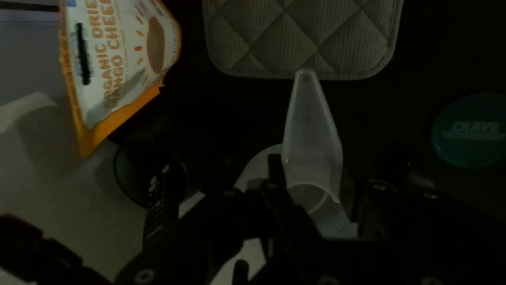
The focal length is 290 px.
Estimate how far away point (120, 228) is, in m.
0.416
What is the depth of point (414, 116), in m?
0.326
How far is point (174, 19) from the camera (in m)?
0.343
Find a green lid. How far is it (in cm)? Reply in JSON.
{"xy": [469, 125], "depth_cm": 31.6}
